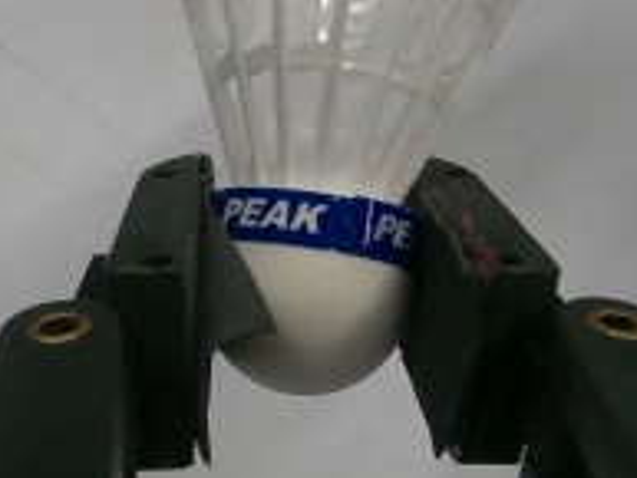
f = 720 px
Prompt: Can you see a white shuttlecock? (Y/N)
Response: Y

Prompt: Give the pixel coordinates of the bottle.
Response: There isn't a bottle in this view.

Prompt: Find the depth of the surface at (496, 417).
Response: Seen from the camera, the surface at (496, 417) lies at a depth of 8.9 centimetres.

